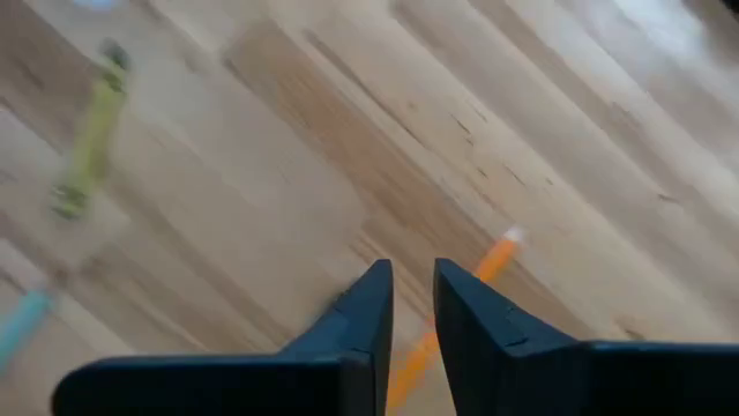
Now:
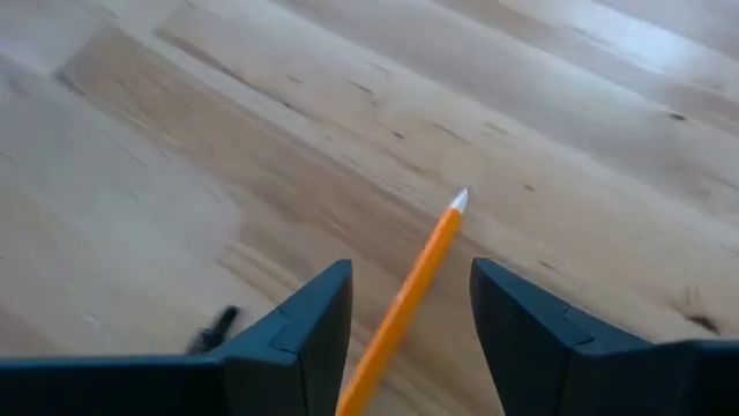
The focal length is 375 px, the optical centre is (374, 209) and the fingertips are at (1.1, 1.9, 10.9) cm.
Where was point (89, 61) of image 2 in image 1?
[252, 53]
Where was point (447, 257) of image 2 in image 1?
[500, 270]
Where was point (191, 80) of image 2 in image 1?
[334, 89]
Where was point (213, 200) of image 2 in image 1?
[346, 197]
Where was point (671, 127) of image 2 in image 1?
[656, 205]
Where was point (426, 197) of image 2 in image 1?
[491, 222]
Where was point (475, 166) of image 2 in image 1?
[527, 207]
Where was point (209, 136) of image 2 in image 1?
[345, 143]
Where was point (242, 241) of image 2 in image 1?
[367, 234]
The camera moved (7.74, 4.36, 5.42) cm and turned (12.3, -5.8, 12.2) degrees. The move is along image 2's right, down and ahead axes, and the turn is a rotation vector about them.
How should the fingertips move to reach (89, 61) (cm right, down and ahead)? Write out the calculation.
In image 1: (252, 53)
Lens distortion: small
With the camera's turn undone = (252, 53) rotated by (-12.3, 5.8, -12.2) degrees = (279, 166)
Parallax in x = 279 - 89 = 190 px
Pixels from centre = 279 - 374 = -95 px
Depth = (focal length * move right - pixels from centre * move ahead) / parallax = (375 * 7.74 - (-95) * 5.42) / 190 = (2902.5 - (-514.9)) / 190 = 3417.4 / 190 = 18.0 cm
Right of the camera ~ -13.9 cm
Down from the camera ~ -7.2 cm
From the fingertips = (right, down, depth) - fingertips = (-13.9, -7.2, 18.0) - (1.1, 1.9, 10.9) = (-15.0, -9.1, 7.1) cm
Between the fingers? no
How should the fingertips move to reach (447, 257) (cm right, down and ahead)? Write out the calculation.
In image 1: (500, 270)
Lens distortion: small
With the camera's turn undone = (500, 270) rotated by (-12.3, 5.8, -12.2) degrees = (572, 325)
Parallax in x = 572 - 447 = 125 px
Pixels from centre = 572 - 374 = 198 px
Depth = (focal length * move right - pixels from centre * move ahead) / parallax = (375 * 7.74 - 198 * 5.42) / 125 = (2902.5 - 1073.16) / 125 = 1829.34 / 125 = 14.6 cm
Right of the camera = (x - centre x) * depth / focal length = (447 - 374) * 14.6 / 375 = 2.8 cm
Down from the camera = (y - centre y) * depth / focal length = (257 - 209) * 14.6 / 375 = 1.9 cm
From the fingertips = (right, down, depth) - fingertips = (2.8, 1.9, 14.6) - (1.1, 1.9, 10.9) = (1.7, 0.0, 3.7) cm
Between the fingers? no
